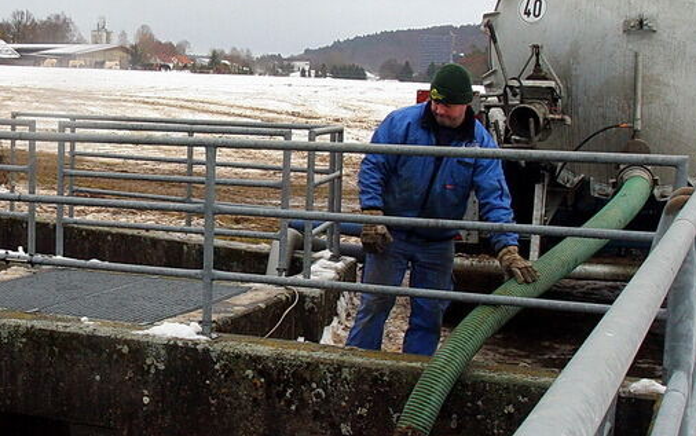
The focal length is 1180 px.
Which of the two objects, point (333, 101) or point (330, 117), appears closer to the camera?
point (330, 117)

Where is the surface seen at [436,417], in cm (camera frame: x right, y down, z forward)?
(37, 83, 495)

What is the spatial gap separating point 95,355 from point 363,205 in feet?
5.02

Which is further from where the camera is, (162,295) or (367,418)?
(162,295)

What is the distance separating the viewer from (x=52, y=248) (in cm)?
918

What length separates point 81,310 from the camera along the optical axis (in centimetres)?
634

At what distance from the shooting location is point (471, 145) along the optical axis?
241 inches

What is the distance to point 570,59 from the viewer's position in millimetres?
8499

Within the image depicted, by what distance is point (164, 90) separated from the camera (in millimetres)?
46577

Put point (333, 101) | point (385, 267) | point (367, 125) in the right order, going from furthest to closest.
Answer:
1. point (333, 101)
2. point (367, 125)
3. point (385, 267)

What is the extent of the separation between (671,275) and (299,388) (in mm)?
3385

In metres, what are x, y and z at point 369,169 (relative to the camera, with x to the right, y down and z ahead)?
(0.10, -0.24, 5.99)

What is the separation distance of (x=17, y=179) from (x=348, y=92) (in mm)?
35083

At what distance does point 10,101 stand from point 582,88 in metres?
30.5

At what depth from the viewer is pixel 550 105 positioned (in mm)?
8481

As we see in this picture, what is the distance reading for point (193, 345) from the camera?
549cm

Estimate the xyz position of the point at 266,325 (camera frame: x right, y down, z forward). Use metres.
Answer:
(-0.48, 0.63, 6.86)

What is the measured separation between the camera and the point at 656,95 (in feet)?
27.4

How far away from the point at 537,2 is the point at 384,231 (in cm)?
322

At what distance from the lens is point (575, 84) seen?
853 cm

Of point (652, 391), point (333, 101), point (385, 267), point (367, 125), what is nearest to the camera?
point (652, 391)

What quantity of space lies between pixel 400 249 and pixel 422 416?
166cm

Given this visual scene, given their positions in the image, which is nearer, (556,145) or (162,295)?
(162,295)
